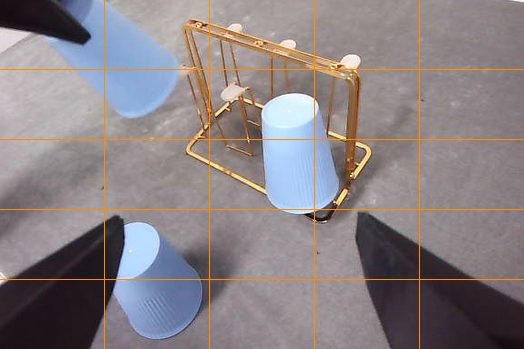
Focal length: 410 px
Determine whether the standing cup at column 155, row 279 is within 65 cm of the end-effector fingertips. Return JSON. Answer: {"answer": true}
